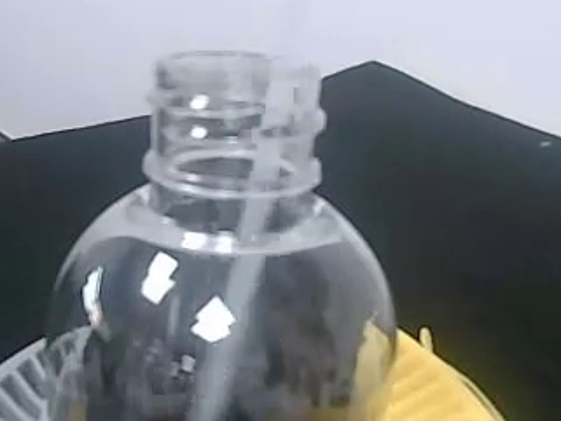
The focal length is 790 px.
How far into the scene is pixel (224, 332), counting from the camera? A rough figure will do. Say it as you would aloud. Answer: Four inches
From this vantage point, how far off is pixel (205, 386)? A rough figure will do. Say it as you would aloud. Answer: Four inches
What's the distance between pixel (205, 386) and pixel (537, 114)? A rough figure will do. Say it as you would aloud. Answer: Twenty-seven inches
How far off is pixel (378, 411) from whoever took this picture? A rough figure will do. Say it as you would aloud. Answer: Four inches
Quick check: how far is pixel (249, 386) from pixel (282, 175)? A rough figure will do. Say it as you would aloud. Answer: One inch
